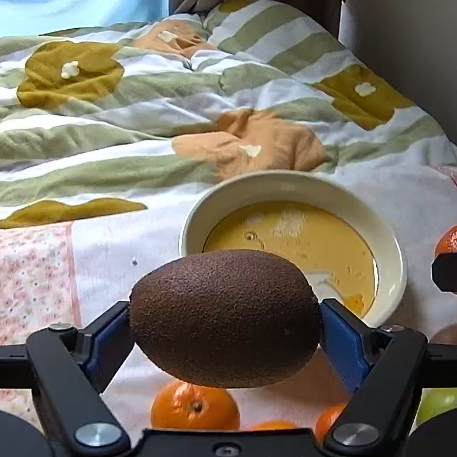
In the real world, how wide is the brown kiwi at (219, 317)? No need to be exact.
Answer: 6 centimeters.
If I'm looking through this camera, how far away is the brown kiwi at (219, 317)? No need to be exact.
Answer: 12 centimeters.
